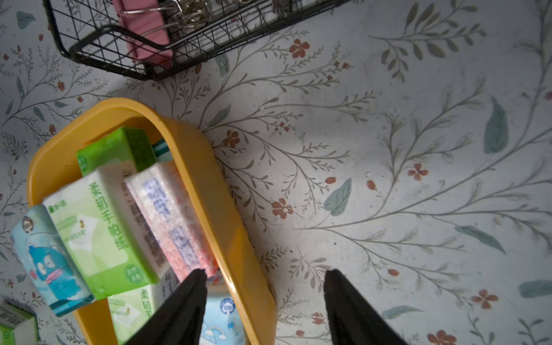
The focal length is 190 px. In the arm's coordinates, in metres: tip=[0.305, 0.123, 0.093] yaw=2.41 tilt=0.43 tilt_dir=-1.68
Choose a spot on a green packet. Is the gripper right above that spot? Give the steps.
Green packet: pixel (125, 145)
Spot straight below the gripper: (293, 215)
Gap right in the picture: about -0.120 m
Gap up in the picture: about 0.060 m
Picture right, in the arm's axes = (cos(yaw), sin(yaw)) = (cos(2.41), sin(2.41)) = (-0.744, 0.668)
Picture up, in the arm's axes = (-sin(yaw), cos(yaw)) = (-0.668, -0.744)
Move = gap right * picture right + gap up * picture up = -0.120 * (-0.744, 0.668) + 0.060 * (-0.668, -0.744) = (0.049, -0.125) m
Target = tip + move = (0.305, 0.123) + (0.049, -0.125) = (0.354, -0.002) m
Distance to move = sqrt(0.049^2 + (-0.125)^2) = 0.134 m
Lined up (within 0.02 m)? 0.134 >= 0.02, so no
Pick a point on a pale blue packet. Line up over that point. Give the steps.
Pale blue packet: pixel (47, 261)
Spot straight below the gripper: (293, 215)
Gap right in the picture: about -0.160 m
Gap up in the picture: about -0.015 m
Picture right, in the arm's axes = (cos(yaw), sin(yaw)) = (cos(2.41), sin(2.41)) = (-0.744, 0.668)
Picture up, in the arm's axes = (-sin(yaw), cos(yaw)) = (-0.668, -0.744)
Move = gap right * picture right + gap up * picture up = -0.160 * (-0.744, 0.668) + (-0.015) * (-0.668, -0.744) = (0.129, -0.096) m
Target = tip + move = (0.305, 0.123) + (0.129, -0.096) = (0.434, 0.027) m
Distance to move = sqrt(0.129^2 + (-0.096)^2) = 0.161 m
Already lined up (within 0.02 m)? 0.161 >= 0.02, so no
